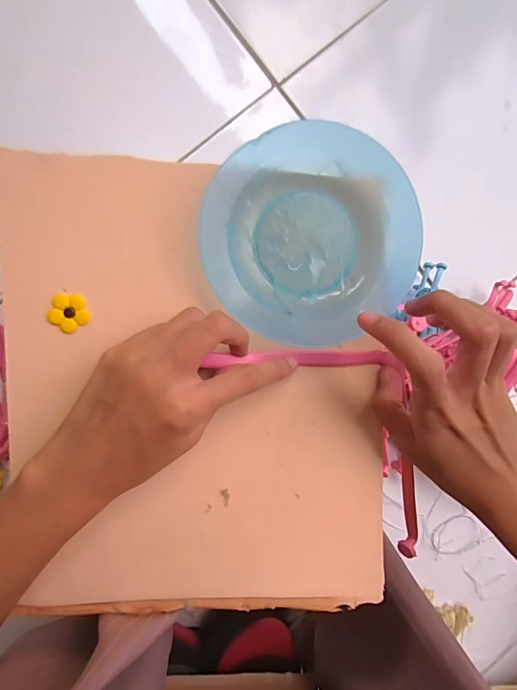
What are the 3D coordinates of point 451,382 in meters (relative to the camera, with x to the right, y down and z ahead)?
(0.103, 0.020, 0.201)

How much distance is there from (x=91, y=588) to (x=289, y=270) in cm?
23.9

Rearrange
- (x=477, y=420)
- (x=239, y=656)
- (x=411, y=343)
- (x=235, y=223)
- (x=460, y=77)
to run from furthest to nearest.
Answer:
(x=460, y=77) → (x=239, y=656) → (x=235, y=223) → (x=477, y=420) → (x=411, y=343)

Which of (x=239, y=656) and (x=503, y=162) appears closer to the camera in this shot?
(x=239, y=656)

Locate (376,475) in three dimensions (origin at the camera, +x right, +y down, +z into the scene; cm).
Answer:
(7.8, 8.6, 25.0)

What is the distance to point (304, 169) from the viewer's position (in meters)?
0.24

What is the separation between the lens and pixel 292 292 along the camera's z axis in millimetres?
245

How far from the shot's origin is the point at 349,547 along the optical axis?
0.811 feet

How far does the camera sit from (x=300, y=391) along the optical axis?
0.818 feet

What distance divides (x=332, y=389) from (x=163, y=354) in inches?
4.48

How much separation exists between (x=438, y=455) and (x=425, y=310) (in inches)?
3.28

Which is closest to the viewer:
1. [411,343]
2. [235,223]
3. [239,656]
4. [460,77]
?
[411,343]

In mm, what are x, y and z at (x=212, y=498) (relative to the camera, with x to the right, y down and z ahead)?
(-30, 99, 245)

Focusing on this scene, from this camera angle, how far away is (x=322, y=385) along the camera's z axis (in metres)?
0.25

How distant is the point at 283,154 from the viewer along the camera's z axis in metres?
0.23

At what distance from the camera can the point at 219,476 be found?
9.63 inches

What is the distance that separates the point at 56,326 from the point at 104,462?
0.09 meters

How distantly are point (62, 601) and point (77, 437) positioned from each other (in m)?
0.12

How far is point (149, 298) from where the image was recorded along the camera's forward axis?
24.5 centimetres

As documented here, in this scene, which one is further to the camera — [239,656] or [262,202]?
[239,656]

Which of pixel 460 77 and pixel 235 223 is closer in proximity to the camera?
pixel 235 223

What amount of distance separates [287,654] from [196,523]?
29.4 centimetres

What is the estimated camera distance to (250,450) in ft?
0.81
